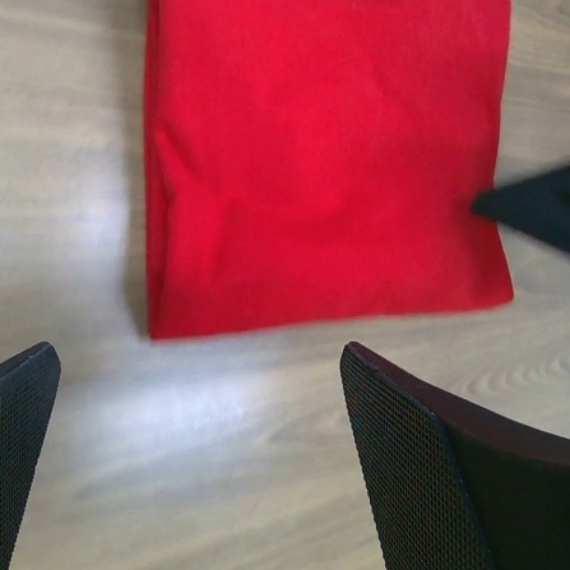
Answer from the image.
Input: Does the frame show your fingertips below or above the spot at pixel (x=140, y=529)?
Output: above
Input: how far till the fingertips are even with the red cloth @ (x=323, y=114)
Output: 5 in
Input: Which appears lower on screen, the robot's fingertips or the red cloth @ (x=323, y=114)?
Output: the robot's fingertips
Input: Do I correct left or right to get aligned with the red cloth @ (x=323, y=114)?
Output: right
